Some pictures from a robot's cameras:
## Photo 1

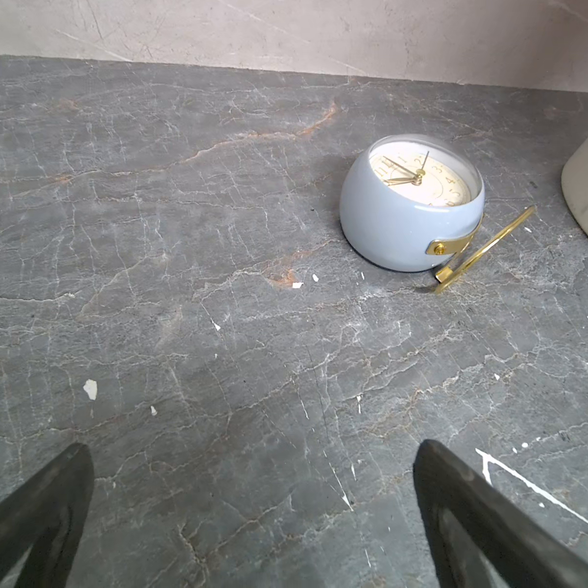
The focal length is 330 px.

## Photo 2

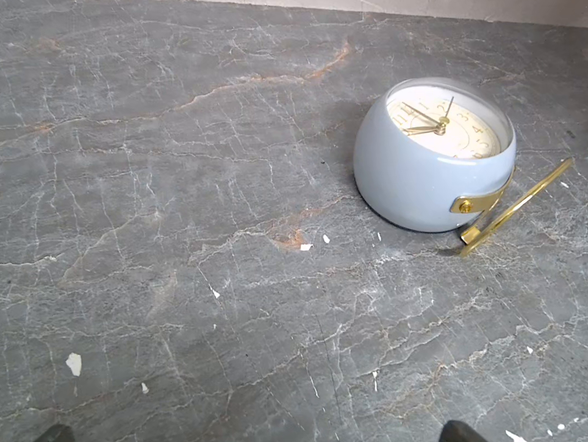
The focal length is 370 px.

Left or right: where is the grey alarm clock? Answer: right
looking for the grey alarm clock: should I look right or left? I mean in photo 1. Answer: right
